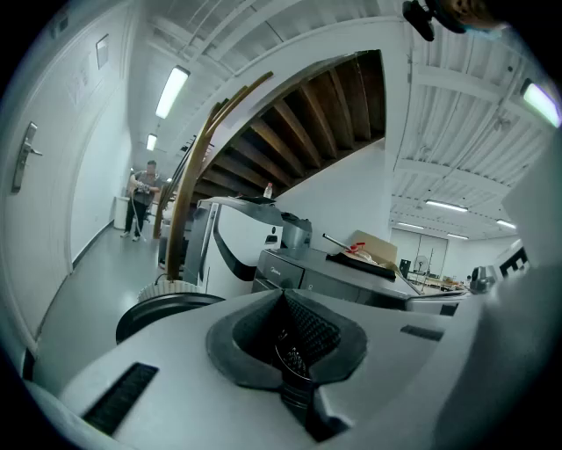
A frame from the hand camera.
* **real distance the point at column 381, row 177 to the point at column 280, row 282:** 186.9 cm
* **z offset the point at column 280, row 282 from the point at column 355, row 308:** 36.5 cm
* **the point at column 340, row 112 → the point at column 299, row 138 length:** 51.6 cm
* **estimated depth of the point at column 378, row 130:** 135.5 cm
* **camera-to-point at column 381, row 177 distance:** 146.6 cm
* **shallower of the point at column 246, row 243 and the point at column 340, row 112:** the point at column 246, row 243
